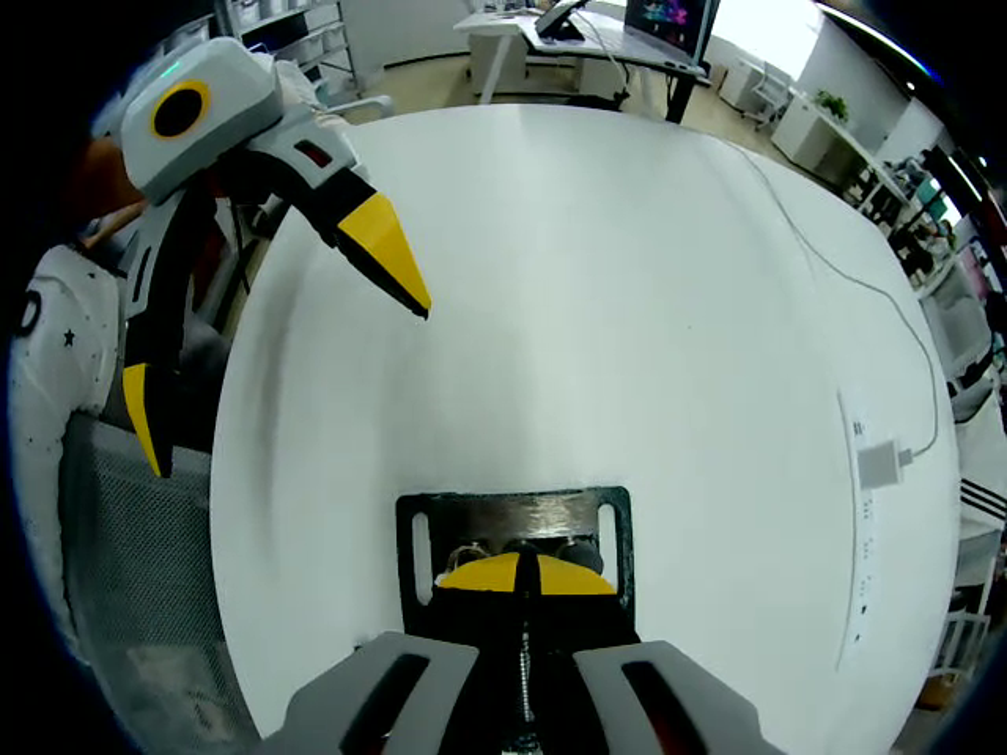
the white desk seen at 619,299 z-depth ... 23.0 cm
